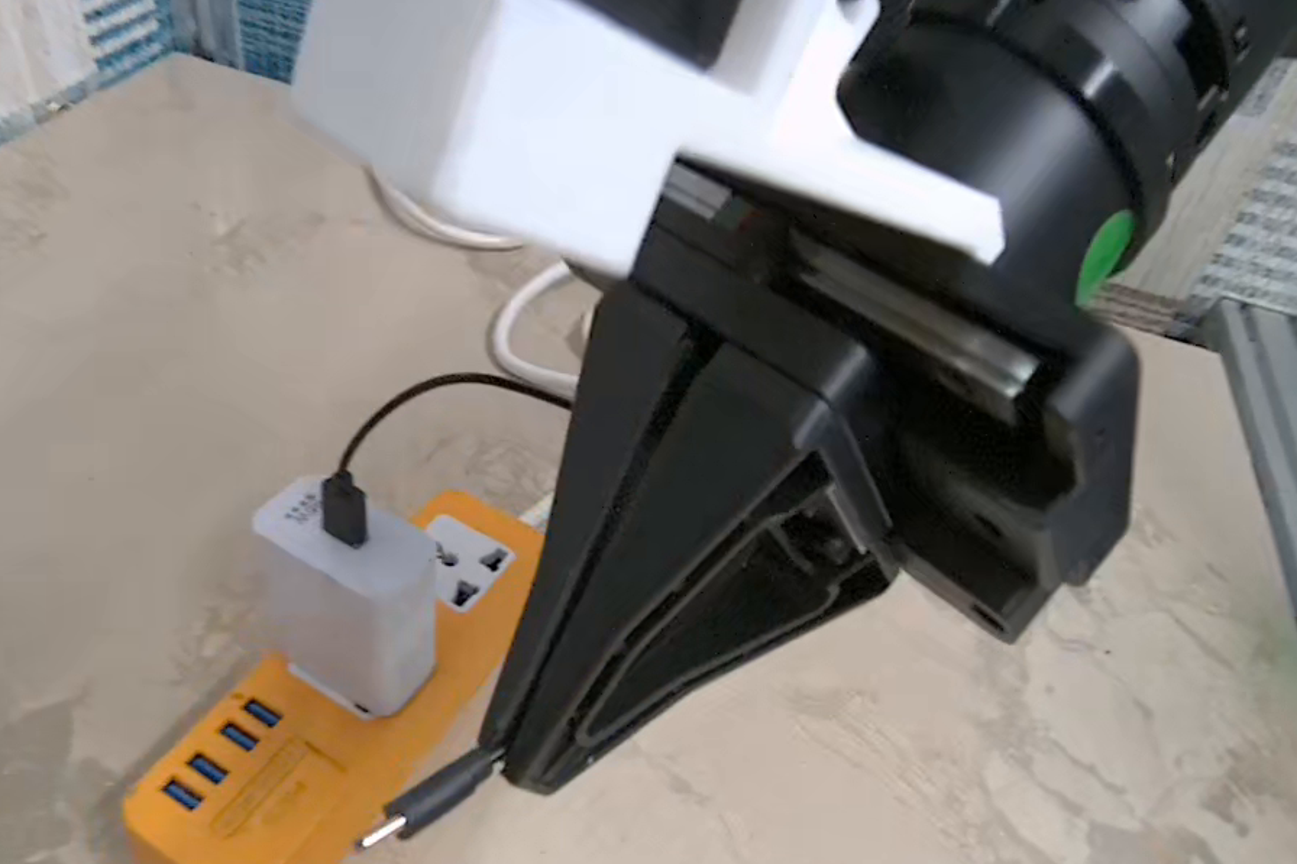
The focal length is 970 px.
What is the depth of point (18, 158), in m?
0.546
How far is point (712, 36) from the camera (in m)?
0.092
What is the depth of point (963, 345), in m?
0.135
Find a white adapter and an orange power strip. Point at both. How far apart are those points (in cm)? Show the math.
White adapter: at (346, 596), depth: about 26.9 cm
Orange power strip: at (278, 777), depth: about 27.6 cm
Gap in the image plane: about 5.3 cm
Depth gap = 27.6 - 26.9 = 0.7 cm
Distance = sqrt(gap in the image plane^2 + depth gap^2) = sqrt(5.3^2 + 0.7^2) = 5.3 cm
